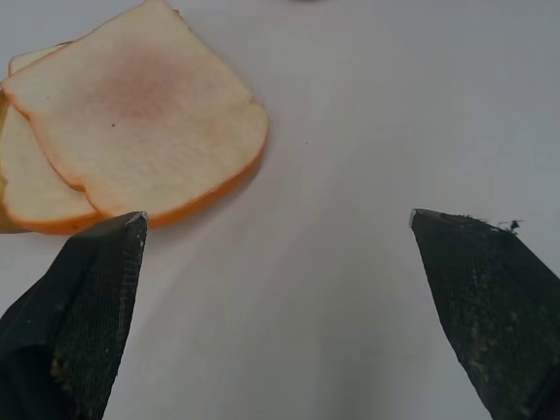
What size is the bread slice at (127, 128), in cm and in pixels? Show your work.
Actual size ≈ 10.2 cm
Edge pixels: (59, 173), (225, 65)
Apparent size = √((225 − 59)² + (173 − 65)²) = 198 px
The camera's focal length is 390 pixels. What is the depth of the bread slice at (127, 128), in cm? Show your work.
Depth = focal length × actual size / apparent size = 390 × 10.2 / 198 = 20.1 cm
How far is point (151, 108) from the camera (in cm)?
19.6
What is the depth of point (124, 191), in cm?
17.1
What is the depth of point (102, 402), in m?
0.07
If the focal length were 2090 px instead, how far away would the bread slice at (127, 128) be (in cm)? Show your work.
Depth = focal length × actual size / apparent size = 2090 × 10.2 / 198 = 107.7 cm
